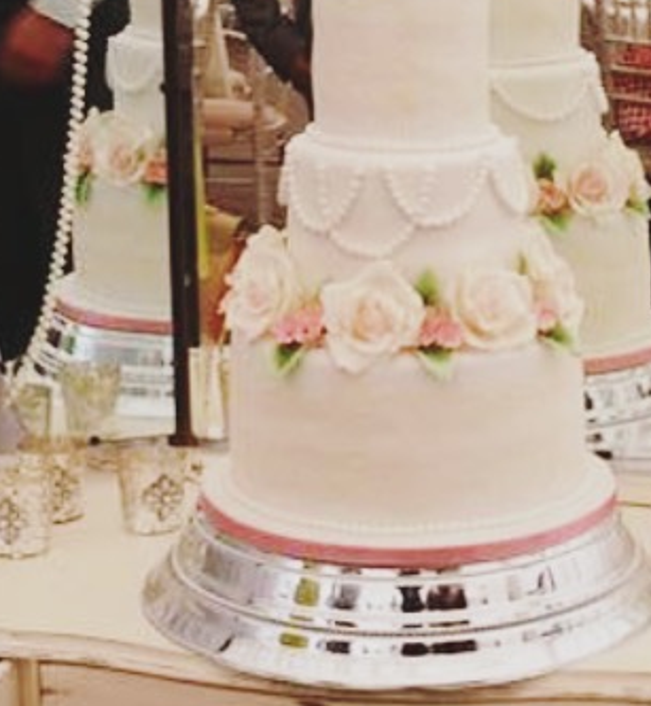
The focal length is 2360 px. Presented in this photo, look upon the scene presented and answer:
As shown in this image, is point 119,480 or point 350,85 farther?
point 119,480

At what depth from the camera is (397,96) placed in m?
1.55

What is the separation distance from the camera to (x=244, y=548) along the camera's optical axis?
1603 millimetres

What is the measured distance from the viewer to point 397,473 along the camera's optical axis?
1.56 metres

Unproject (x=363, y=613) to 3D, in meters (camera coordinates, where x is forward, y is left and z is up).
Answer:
(1.55, -0.03, -0.17)

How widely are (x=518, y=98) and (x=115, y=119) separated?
348mm

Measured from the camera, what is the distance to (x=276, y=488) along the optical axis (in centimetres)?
160

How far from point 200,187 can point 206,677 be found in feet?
1.57

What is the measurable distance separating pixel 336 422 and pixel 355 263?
11cm

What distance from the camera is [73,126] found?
1.94m

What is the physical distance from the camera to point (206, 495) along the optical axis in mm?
1660

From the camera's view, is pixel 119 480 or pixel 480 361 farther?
pixel 119 480

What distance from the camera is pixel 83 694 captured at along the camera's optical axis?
5.30 feet

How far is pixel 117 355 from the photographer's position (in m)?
1.97

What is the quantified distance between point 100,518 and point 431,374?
0.42m

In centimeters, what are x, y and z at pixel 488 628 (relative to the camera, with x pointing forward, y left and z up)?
(155, -11, -18)

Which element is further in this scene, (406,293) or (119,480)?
(119,480)

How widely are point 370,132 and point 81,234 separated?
1.54 feet

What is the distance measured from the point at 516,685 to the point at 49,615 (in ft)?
1.12

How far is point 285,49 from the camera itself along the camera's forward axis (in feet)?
6.02

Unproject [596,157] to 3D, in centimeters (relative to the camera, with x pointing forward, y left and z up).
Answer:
(181, -21, 15)
